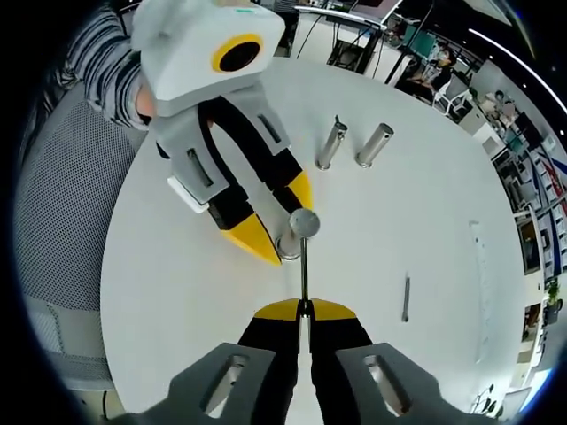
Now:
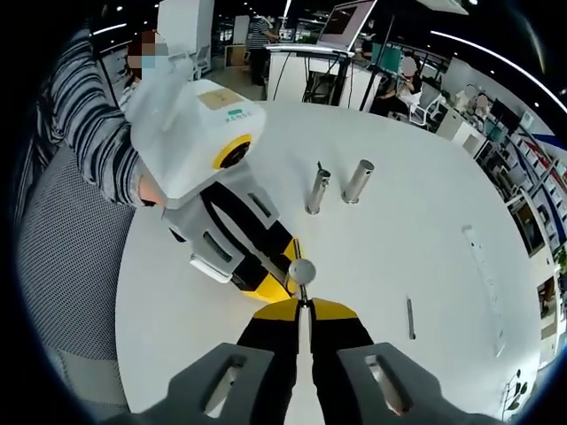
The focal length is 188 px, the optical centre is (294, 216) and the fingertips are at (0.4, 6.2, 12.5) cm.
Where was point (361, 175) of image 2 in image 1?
[379, 137]
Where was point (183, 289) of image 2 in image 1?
[174, 232]
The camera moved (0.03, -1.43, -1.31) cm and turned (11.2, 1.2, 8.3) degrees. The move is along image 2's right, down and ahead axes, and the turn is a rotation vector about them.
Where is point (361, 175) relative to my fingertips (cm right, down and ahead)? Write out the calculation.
Match in image 1: (379, 137)
Lens distortion: too large to triangulate
Estimated depth ≈ 21.5 cm
Right of the camera ≈ 8.1 cm
Down from the camera ≈ -5.1 cm
From the fingertips = (right, down, depth) - fingertips = (8.1, -5.1, 21.5) - (0.4, 6.2, 12.5) = (7.7, -11.3, 9.0) cm
Would closing now pinch that exact spot? no
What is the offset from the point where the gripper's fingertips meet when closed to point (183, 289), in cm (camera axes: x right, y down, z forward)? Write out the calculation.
Match in image 1: (174, 232)
Lens distortion: too large to triangulate
Estimated depth ≈ 15.8 cm
Right of the camera ≈ -11.5 cm
Down from the camera ≈ 7.6 cm
From the fingertips = (right, down, depth) - fingertips = (-11.5, 7.6, 15.8) - (0.4, 6.2, 12.5) = (-11.9, 1.4, 3.3) cm
Would closing now pinch that exact spot? no
